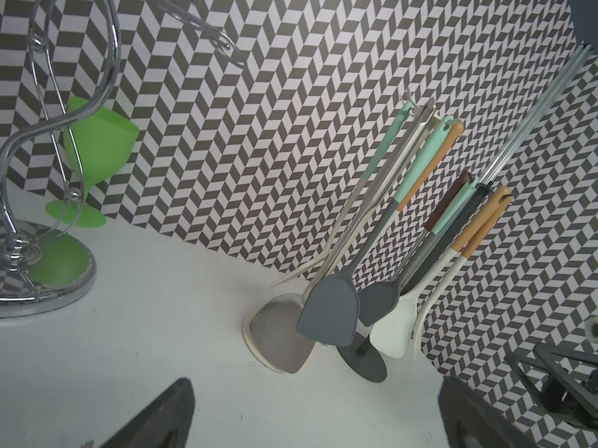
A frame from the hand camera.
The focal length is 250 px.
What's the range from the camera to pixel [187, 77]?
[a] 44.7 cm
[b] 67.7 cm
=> a
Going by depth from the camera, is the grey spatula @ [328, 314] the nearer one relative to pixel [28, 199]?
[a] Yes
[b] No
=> a
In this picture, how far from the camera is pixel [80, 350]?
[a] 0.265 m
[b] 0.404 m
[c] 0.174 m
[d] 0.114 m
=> a
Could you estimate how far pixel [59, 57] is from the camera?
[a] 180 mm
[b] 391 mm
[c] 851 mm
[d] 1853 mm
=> b
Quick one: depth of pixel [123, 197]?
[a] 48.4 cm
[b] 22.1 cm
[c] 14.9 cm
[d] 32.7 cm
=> a
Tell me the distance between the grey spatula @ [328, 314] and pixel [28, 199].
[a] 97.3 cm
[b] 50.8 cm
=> b
